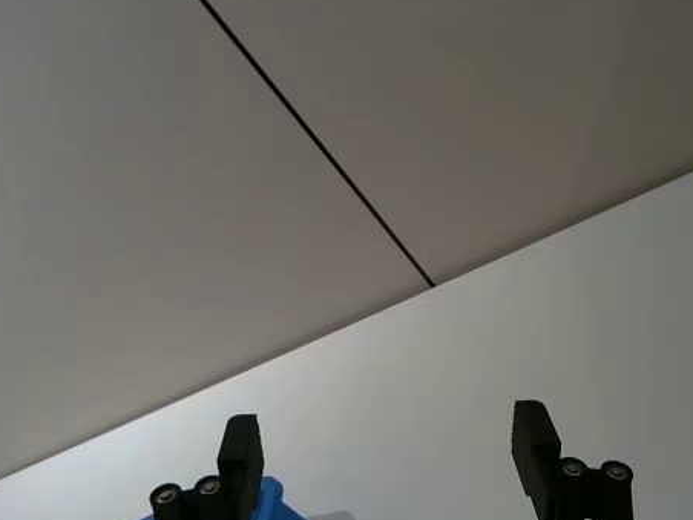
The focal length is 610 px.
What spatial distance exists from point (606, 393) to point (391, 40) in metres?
0.29

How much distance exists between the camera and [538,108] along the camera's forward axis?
464 millimetres

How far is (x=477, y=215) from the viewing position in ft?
1.76

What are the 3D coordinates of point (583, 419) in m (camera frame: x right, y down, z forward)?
(0.151, 0.102, 0.377)

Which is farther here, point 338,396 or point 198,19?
point 338,396

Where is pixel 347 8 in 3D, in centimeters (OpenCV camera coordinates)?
(0.1, -18.0, 43.6)

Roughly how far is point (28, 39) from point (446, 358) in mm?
420

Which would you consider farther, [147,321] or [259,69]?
[147,321]

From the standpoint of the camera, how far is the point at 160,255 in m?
0.61

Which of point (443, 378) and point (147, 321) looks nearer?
point (443, 378)

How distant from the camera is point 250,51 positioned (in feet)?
1.53

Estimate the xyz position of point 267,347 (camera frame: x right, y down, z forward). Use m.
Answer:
(-0.088, 0.099, 0.682)

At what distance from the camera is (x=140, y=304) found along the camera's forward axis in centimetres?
66.5

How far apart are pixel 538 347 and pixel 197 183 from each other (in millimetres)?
327

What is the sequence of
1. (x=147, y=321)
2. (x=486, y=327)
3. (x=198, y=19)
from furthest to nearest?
1. (x=147, y=321)
2. (x=486, y=327)
3. (x=198, y=19)

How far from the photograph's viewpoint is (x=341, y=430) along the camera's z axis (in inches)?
20.33

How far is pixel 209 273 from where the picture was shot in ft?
2.04

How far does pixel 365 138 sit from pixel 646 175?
23.3 cm

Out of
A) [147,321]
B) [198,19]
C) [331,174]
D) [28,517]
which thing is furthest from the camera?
[28,517]

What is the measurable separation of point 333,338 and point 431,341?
5.20 inches

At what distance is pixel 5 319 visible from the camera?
713mm

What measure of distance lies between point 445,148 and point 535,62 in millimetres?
97

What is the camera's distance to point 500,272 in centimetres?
53.2
